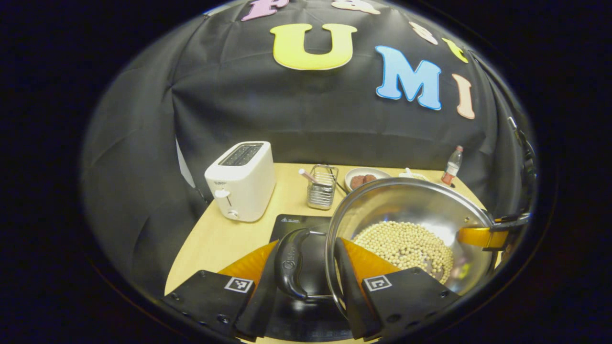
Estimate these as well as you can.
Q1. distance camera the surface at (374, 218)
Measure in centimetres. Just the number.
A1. 20.9

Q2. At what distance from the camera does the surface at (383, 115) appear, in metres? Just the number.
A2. 0.543

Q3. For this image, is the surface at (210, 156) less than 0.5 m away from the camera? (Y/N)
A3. N

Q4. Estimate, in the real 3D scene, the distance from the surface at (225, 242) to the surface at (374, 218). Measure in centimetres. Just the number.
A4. 37.7

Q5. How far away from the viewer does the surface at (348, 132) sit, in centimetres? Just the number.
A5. 60.5

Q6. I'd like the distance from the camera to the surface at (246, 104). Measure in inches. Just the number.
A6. 21.1

